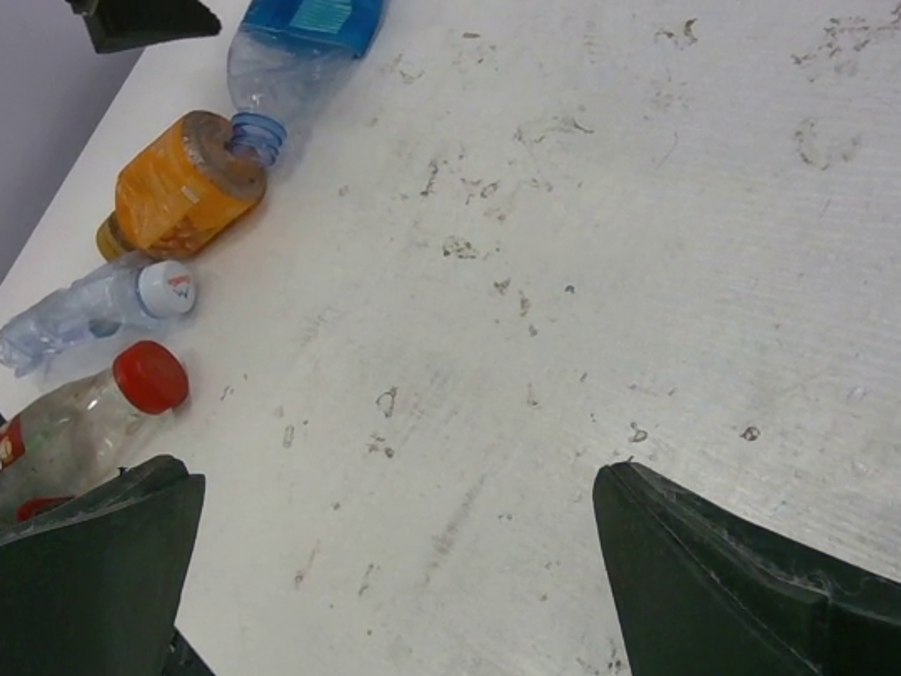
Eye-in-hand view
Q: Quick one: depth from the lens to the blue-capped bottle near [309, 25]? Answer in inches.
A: 17.7 inches
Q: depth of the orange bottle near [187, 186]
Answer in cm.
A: 41.5 centimetres
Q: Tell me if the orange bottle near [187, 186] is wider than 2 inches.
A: Yes
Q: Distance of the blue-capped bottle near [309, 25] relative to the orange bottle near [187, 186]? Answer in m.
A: 0.132 metres
